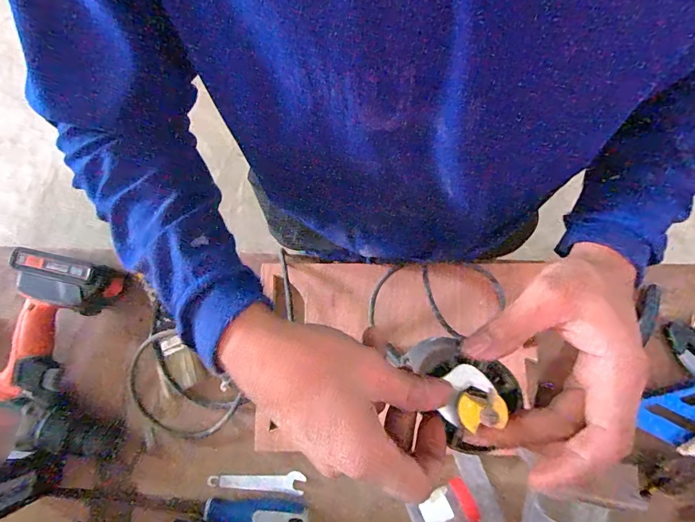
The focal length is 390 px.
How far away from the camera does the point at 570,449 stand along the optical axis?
21.2 cm

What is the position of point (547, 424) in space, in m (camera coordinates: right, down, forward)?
(0.113, 0.093, 0.233)

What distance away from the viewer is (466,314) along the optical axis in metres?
0.491

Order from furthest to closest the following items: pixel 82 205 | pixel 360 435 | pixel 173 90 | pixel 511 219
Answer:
pixel 82 205
pixel 511 219
pixel 173 90
pixel 360 435

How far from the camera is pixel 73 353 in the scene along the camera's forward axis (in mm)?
449

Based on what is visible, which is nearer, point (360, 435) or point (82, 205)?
point (360, 435)

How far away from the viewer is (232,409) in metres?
0.455

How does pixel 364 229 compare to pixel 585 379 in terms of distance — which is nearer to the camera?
pixel 585 379

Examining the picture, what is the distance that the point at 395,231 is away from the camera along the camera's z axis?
0.373m

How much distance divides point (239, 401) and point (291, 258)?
0.186m

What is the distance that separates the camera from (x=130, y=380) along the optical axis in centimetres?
45.4

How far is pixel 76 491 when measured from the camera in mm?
412

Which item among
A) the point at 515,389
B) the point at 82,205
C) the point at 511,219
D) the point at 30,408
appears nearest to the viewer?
the point at 515,389

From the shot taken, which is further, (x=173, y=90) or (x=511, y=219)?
(x=511, y=219)

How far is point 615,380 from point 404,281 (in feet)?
0.946

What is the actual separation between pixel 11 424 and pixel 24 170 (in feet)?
4.791

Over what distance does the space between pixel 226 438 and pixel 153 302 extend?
19.0cm

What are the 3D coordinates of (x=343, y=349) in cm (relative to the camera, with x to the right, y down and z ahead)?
(-0.3, 4.9, 21.7)

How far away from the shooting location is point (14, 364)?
0.415 metres

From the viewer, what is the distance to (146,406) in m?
0.458

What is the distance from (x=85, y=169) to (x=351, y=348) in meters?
0.213

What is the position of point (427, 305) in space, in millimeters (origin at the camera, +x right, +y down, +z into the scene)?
(97, 56, 492)

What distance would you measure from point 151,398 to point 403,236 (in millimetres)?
359
